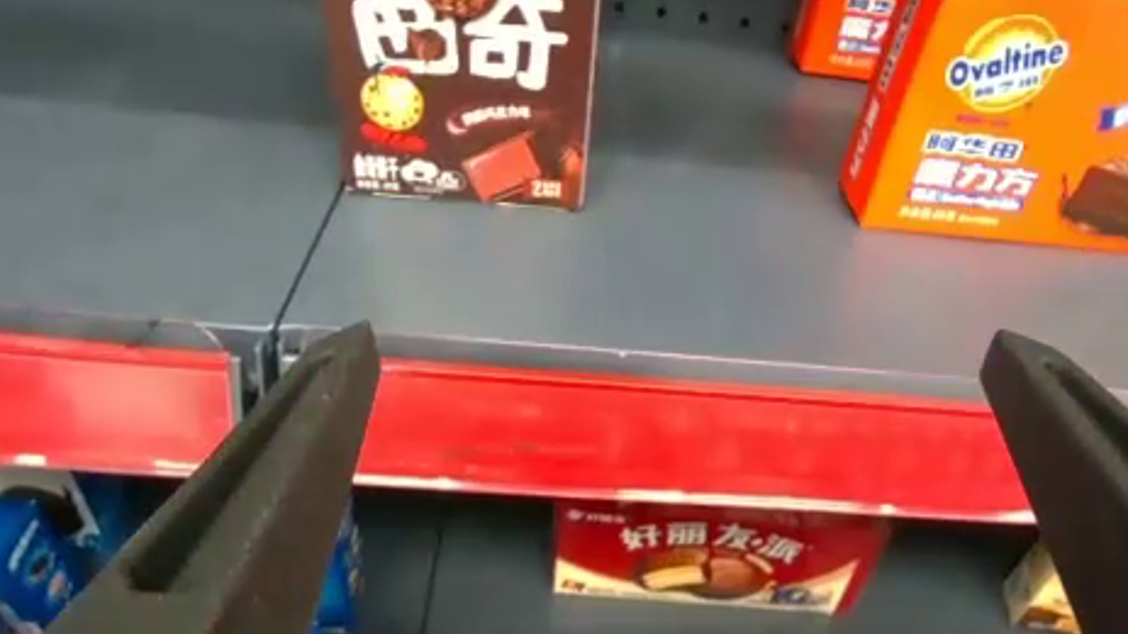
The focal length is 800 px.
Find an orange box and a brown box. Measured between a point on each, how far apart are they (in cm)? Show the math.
Orange box: at (1112, 108), depth ~ 29.9 cm
Brown box: at (456, 13), depth ~ 27.0 cm
Difference in the image plane ~ 24.0 cm
Depth difference = 29.9 - 27.0 = 2.9 cm
Straight-line distance = sqrt(difference in the image plane**2 + depth difference**2) = sqrt(24.0**2 + 2.9**2) = 24.2 cm
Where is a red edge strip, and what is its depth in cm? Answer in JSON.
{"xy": [512, 430], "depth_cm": 25.5}
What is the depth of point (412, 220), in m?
0.294
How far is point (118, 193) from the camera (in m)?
0.286
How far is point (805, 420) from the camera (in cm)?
25.9
